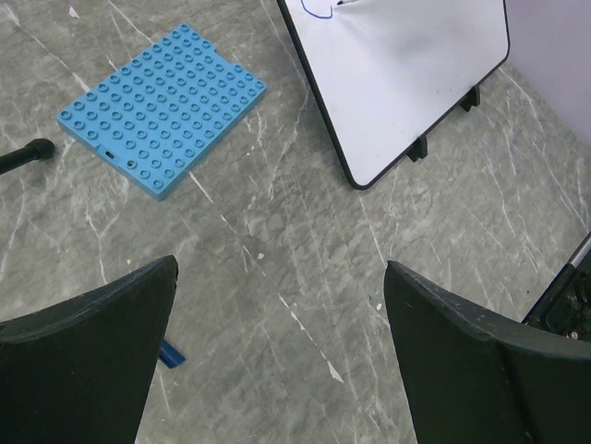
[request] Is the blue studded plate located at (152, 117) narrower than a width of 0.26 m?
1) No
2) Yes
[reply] 2
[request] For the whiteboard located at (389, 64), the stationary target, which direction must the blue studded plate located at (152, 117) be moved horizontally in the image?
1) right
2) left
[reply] 1
